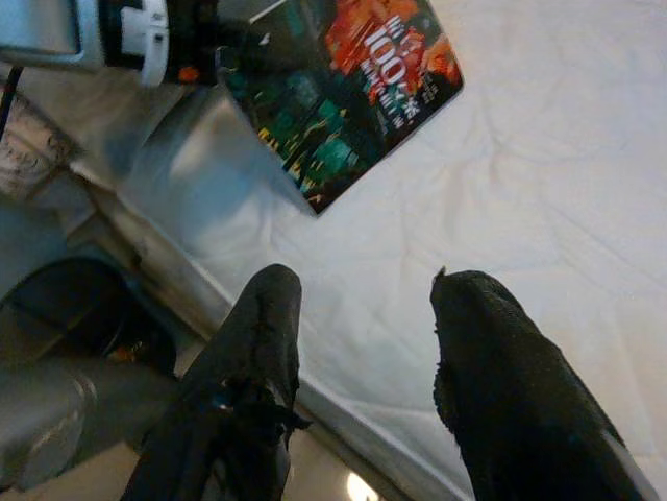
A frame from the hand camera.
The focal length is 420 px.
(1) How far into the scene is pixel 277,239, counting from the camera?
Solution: about 13.9 inches
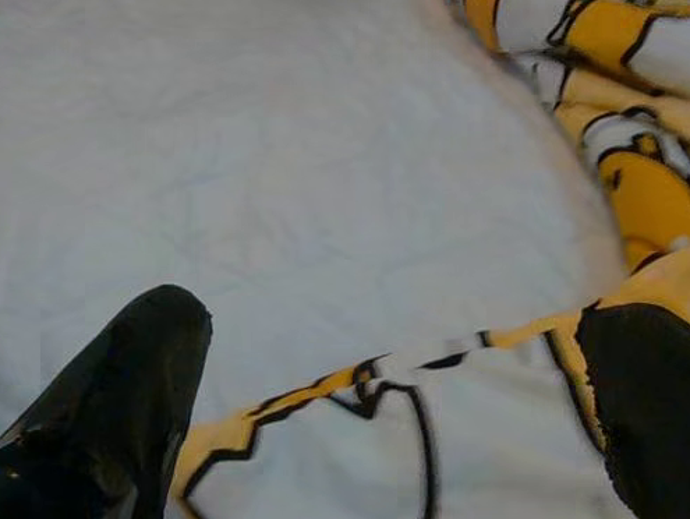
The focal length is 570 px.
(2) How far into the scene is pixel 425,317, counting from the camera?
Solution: about 12.0 inches
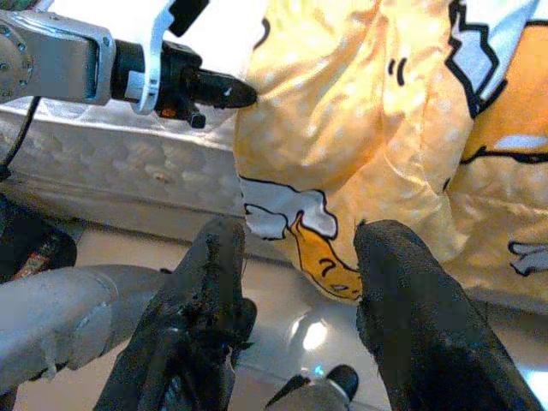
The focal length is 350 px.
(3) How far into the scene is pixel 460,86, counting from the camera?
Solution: about 11.1 inches
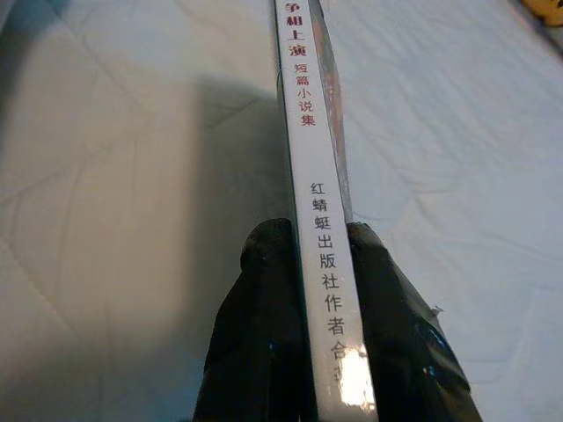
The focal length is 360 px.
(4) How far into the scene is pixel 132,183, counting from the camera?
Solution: about 7.1 inches
